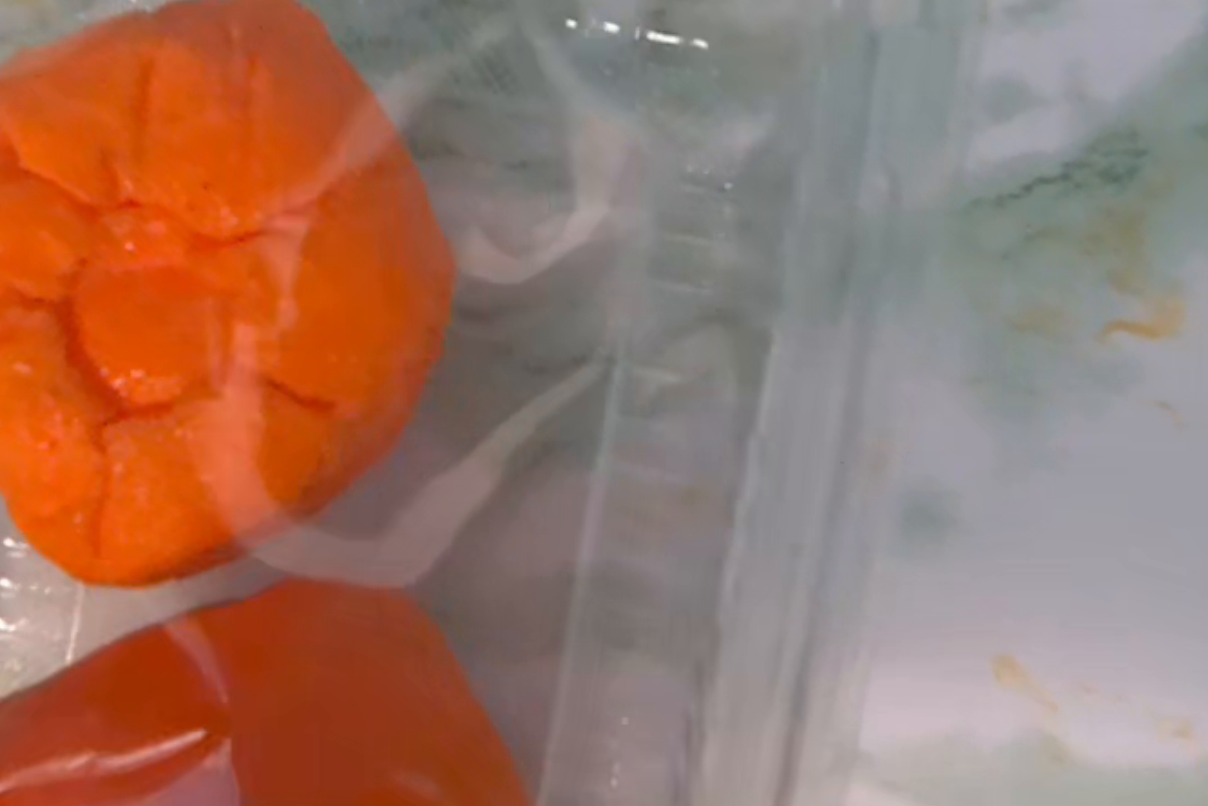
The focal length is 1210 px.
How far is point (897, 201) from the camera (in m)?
0.166
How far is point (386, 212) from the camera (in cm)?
14.1
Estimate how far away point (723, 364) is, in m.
0.169
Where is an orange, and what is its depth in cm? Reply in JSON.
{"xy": [176, 270], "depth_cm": 13.3}
